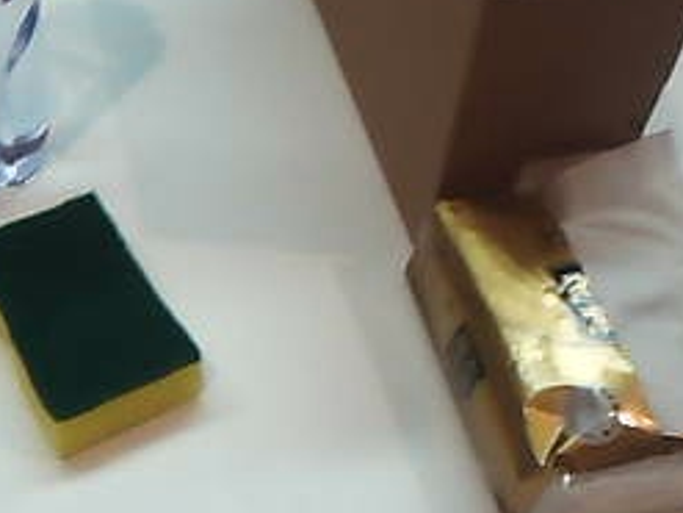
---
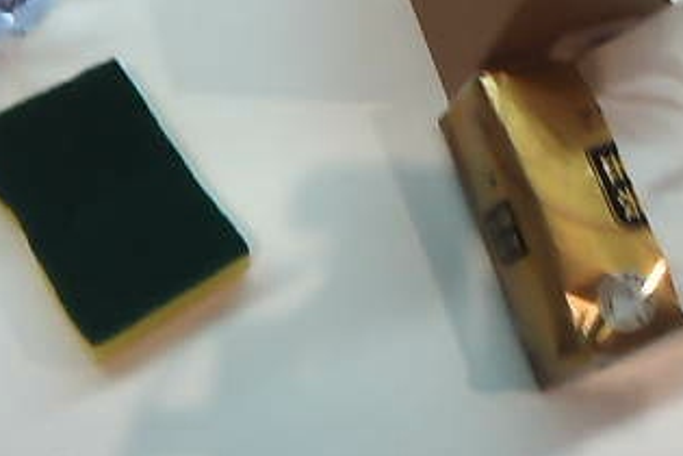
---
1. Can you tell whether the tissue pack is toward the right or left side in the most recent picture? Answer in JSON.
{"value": "right"}
